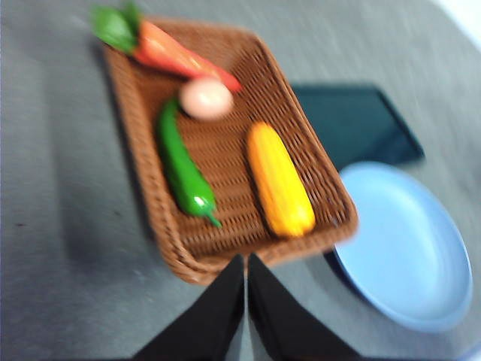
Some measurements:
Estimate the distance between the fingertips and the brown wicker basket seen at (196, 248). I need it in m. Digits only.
0.20
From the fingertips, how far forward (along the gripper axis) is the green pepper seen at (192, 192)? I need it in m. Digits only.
0.18
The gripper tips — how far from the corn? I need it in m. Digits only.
0.21
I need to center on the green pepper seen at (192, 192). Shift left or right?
left
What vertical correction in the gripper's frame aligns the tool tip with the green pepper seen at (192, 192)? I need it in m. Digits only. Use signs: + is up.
-0.05
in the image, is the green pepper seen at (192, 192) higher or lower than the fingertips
higher
